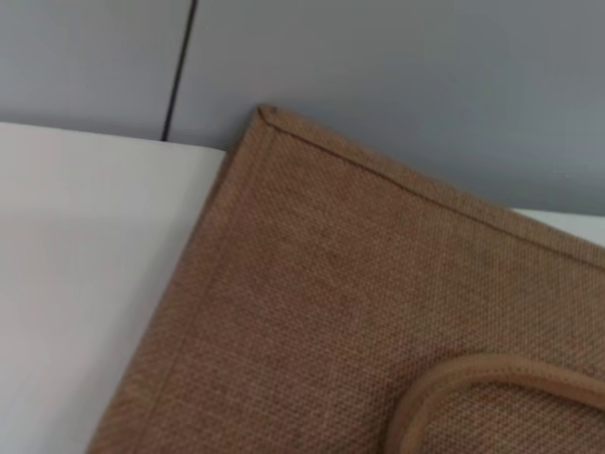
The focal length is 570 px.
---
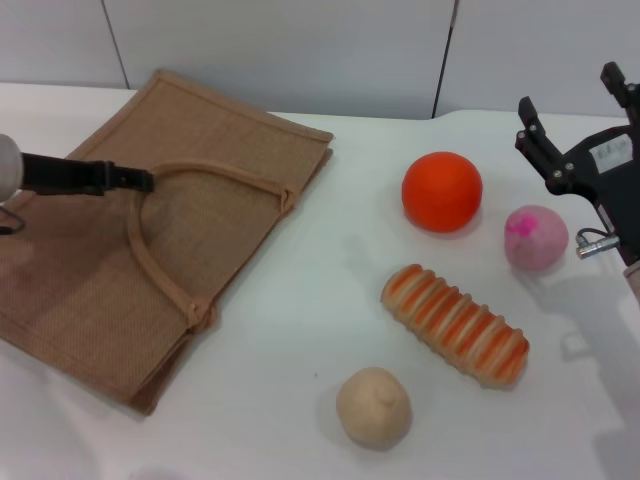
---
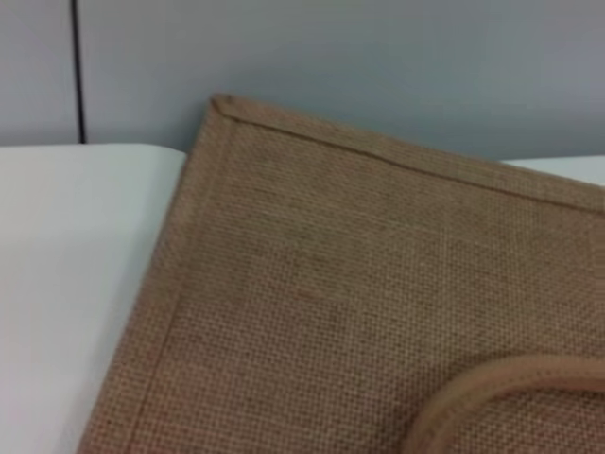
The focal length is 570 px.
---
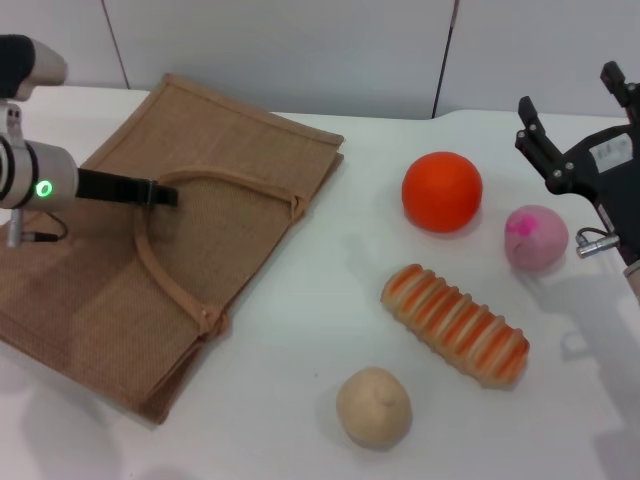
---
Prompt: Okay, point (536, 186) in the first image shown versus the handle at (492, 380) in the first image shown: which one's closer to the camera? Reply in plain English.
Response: I'd say the handle at (492, 380) in the first image shown.

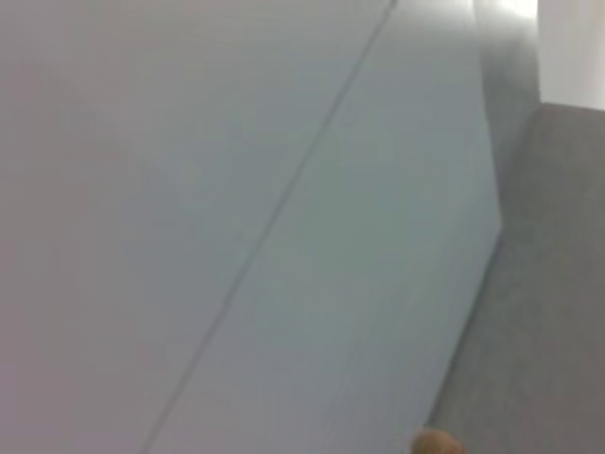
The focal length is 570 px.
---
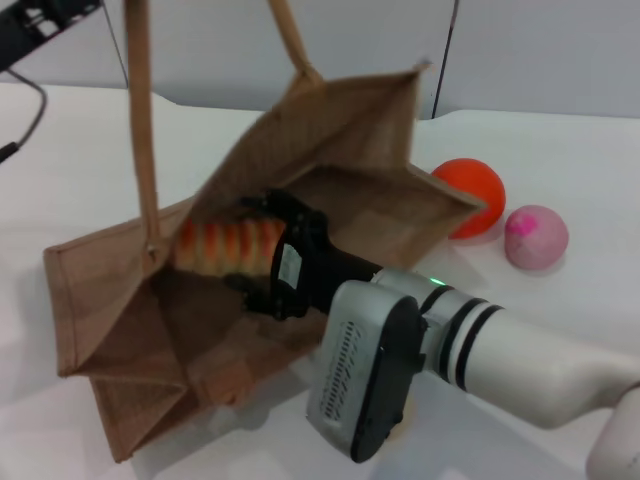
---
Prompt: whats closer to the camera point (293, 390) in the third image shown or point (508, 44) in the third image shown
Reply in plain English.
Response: It's point (293, 390) in the third image shown.

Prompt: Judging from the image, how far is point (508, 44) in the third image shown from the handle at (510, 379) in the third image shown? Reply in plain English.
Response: Close to 15.4 cm.

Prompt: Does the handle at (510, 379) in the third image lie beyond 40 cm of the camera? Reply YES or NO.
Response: NO

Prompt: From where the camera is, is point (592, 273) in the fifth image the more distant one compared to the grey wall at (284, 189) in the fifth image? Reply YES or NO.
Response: YES

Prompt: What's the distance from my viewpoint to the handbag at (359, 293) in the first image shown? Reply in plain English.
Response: About 27.4 cm.

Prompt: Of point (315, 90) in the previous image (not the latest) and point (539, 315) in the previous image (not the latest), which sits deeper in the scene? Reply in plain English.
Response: Point (539, 315) in the previous image (not the latest) is the more distant one.

